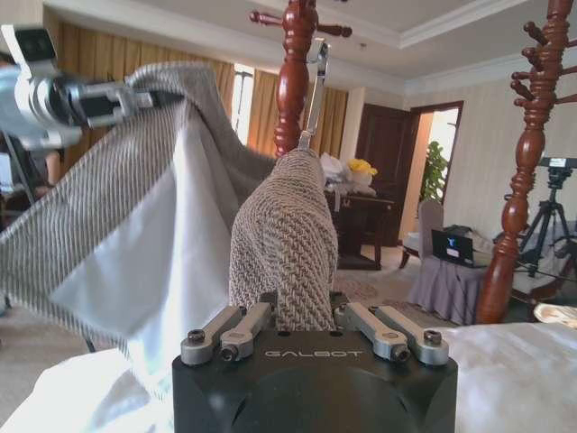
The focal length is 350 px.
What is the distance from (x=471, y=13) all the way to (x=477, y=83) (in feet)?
4.345

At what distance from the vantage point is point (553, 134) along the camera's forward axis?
3.378m

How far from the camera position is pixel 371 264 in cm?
392.8

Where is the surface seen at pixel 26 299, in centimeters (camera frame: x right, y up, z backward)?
(-24.1, -7.5, -32.7)

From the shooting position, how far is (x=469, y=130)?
4311 millimetres

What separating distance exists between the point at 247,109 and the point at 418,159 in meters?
2.694

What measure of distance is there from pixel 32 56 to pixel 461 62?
189.76 inches

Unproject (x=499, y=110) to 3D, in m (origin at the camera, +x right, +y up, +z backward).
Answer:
(2.418, 1.225, -3.942)

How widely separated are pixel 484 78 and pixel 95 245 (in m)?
4.879

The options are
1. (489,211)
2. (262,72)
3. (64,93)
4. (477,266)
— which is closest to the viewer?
(64,93)

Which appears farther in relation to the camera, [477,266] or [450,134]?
[450,134]

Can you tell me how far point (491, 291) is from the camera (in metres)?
1.293

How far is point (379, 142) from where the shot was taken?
16.834ft

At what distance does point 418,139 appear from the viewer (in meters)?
5.279

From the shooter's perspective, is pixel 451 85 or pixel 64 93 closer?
pixel 64 93

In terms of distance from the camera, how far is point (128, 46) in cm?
444.4

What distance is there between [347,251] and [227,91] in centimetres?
284.5

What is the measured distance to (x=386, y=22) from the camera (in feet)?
12.040

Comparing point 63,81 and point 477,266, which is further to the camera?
point 477,266

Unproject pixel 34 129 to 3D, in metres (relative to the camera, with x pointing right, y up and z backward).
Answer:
(-0.339, 0.122, -0.474)

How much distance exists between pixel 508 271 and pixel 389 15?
3.193 m

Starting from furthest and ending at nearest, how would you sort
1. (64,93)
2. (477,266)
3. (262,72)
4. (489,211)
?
(262,72) > (489,211) > (477,266) > (64,93)

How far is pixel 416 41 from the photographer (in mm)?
3760
